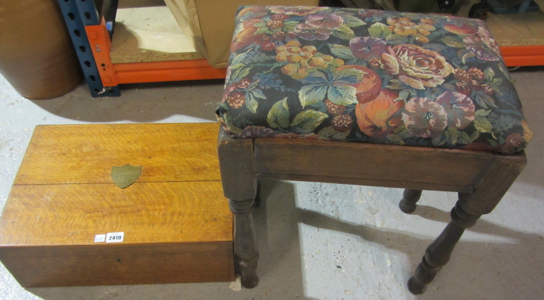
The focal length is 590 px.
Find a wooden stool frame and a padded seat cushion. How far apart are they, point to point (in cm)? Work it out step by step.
Wooden stool frame: at (365, 170), depth ~ 98.8 cm
Padded seat cushion: at (370, 80), depth ~ 95.8 cm
Difference in the image plane ~ 14.7 cm
Depth difference = 98.8 - 95.8 = 3.0 cm
Distance = sqrt(difference in the image plane**2 + depth difference**2) = sqrt(14.7**2 + 3.0**2) = 15.0 cm
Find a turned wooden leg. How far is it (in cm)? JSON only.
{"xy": [240, 201], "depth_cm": 104.9}
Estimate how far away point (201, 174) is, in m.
1.30
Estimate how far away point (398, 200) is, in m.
1.48
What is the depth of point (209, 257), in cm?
122.9
